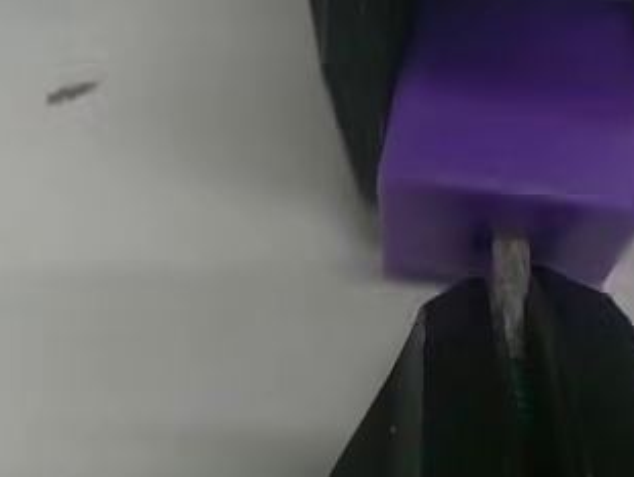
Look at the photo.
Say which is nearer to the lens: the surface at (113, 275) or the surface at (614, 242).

surface at (614, 242)

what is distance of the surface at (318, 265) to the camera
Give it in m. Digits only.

0.107

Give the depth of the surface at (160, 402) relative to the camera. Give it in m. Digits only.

0.102

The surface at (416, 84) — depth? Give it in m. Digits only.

0.088

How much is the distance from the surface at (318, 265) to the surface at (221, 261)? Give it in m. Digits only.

0.013

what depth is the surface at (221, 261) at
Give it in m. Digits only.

0.110

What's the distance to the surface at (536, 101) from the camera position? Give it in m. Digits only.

0.085

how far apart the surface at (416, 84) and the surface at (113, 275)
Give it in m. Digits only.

0.049

